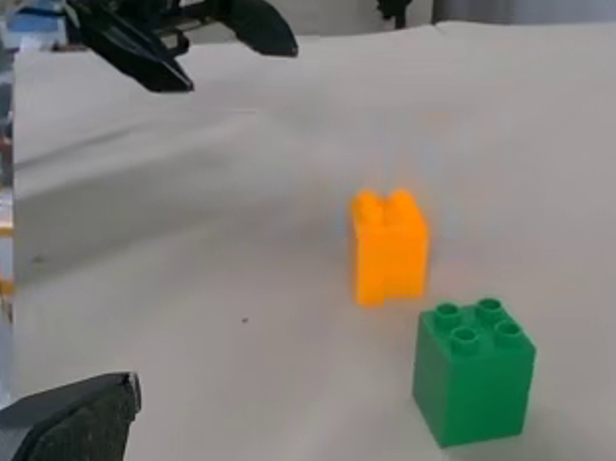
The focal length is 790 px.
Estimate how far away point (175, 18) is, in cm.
42.8
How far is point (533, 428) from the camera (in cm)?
27.4
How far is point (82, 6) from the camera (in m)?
0.390
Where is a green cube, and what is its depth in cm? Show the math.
Position in the image: (473, 354)
Edges: (474, 305), (474, 442)
Size in pixels = 442 - 305 = 137 px
Actual size ~ 4.7 cm
Distance = focal length * actual size / size in pixels = 790 * 4.7 / 137 = 27.1 cm
